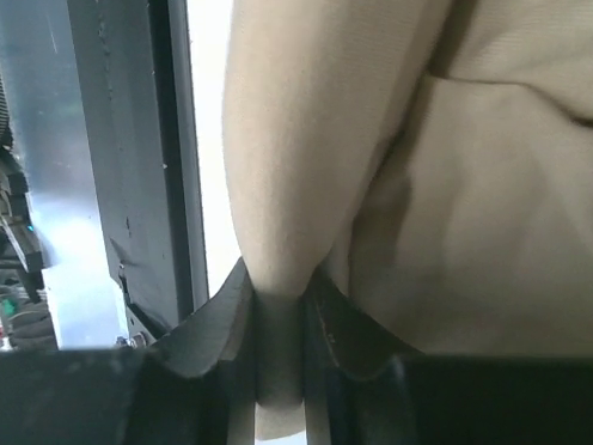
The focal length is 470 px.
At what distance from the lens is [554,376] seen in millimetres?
31

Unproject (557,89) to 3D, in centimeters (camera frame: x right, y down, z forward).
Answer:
(5.2, -2.7, 9.1)

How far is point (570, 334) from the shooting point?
3.94 inches

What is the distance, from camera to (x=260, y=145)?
0.10 metres

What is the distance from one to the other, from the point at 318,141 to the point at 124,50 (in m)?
0.19

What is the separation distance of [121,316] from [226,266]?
20.9 cm

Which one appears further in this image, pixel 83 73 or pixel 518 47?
pixel 83 73

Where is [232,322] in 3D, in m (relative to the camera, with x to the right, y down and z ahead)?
(-0.013, 0.020, 0.091)

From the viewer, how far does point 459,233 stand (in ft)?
0.37

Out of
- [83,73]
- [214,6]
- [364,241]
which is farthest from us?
[83,73]

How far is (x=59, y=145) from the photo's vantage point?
1.420 ft

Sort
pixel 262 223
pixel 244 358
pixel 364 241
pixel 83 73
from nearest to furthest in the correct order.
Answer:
pixel 244 358
pixel 262 223
pixel 364 241
pixel 83 73

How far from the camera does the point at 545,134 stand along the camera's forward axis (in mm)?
94

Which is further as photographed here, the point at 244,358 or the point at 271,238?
the point at 271,238

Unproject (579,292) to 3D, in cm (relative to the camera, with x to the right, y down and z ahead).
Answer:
(5.9, 1.4, 9.7)

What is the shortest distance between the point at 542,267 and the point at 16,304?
3.94 metres

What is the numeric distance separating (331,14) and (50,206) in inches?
21.67

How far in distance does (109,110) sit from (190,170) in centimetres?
9.8

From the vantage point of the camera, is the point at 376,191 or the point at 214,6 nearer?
the point at 376,191

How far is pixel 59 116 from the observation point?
405 millimetres

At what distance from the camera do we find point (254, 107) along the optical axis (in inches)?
3.97

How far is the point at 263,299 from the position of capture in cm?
11.6

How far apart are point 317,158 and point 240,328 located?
0.130 feet
